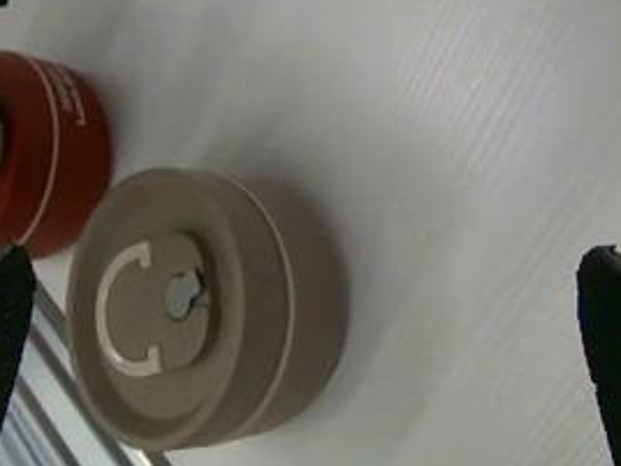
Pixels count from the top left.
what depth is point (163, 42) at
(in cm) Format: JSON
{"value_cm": 48}

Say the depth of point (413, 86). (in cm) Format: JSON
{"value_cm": 38}

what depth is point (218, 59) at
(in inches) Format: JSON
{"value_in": 18}

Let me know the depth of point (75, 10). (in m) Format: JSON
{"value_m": 0.53}

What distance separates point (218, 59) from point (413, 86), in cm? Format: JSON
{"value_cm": 12}

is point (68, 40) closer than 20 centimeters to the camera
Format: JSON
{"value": false}

